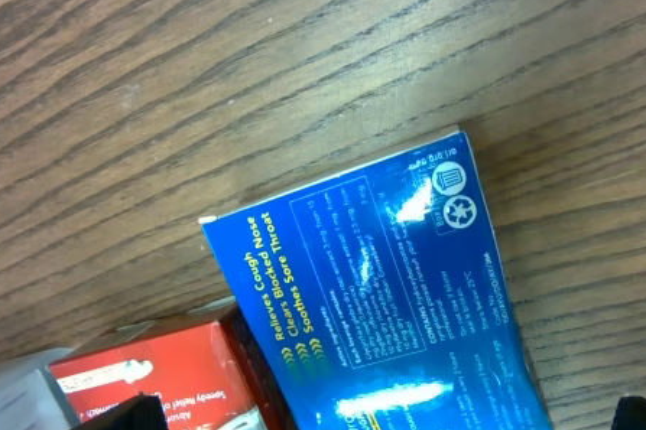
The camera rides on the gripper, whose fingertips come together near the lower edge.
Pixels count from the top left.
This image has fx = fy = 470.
Before approaching the red box at (191, 426), how far must I move horizontally and vertically to be lined up (inches)? Digits only. Count right and up as positive. -2.6, -1.9
Moving forward 4 inches along where it's aimed, does the hand stay short of the blue box at (386, 319)? No
